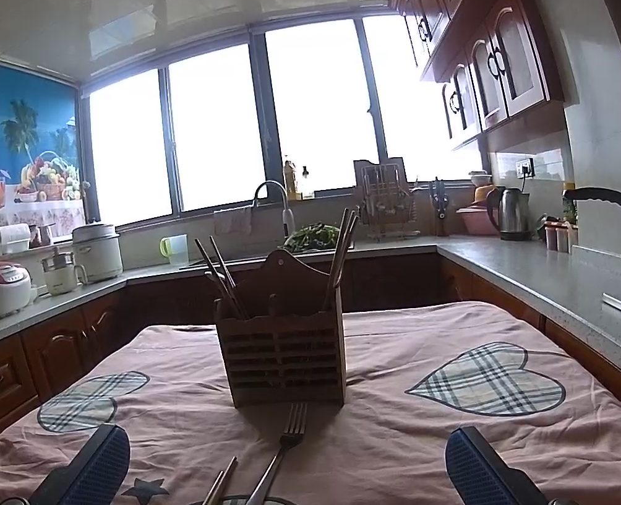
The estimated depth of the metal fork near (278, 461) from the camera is 13 inches.
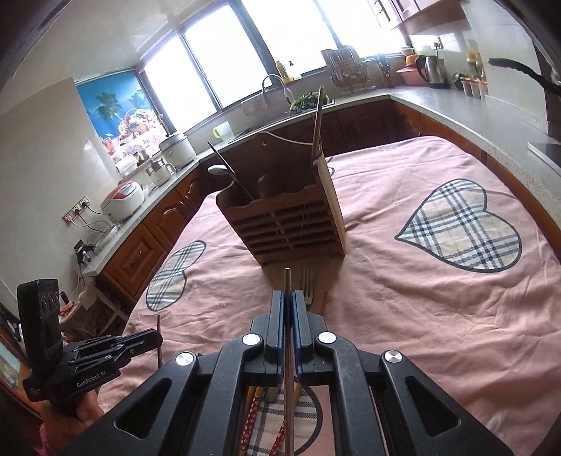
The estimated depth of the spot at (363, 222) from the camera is 13 inches.
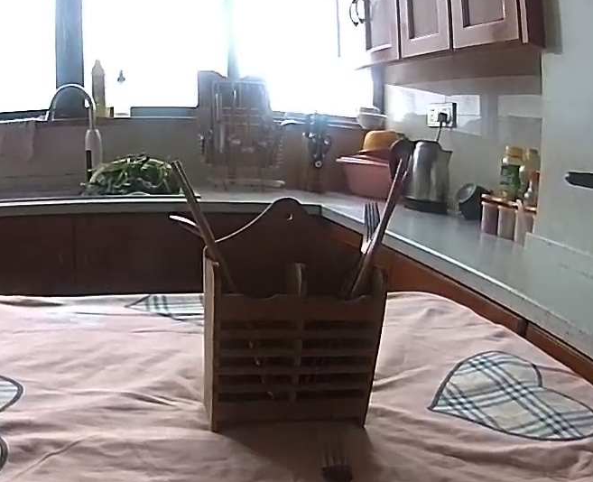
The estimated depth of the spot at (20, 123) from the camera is 72 inches.
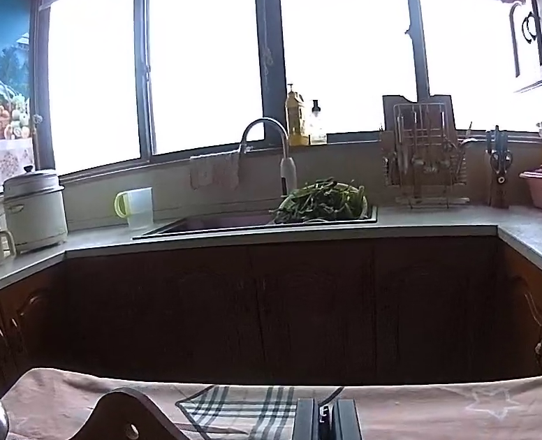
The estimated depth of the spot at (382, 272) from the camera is 47 inches.
